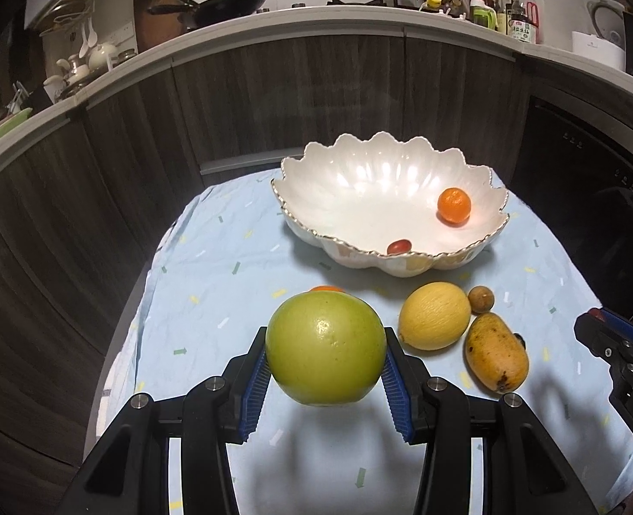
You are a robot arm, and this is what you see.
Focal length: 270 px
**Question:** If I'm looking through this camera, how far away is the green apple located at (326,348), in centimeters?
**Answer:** 8.0 centimeters

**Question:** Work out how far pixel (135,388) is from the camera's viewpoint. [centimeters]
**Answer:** 18.2 centimeters

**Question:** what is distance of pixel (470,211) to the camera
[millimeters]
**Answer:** 288 millimeters

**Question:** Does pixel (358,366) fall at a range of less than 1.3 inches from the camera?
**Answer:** no

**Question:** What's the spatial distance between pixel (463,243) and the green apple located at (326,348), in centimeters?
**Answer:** 25.3 centimeters

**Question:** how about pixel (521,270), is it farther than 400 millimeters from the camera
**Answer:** no

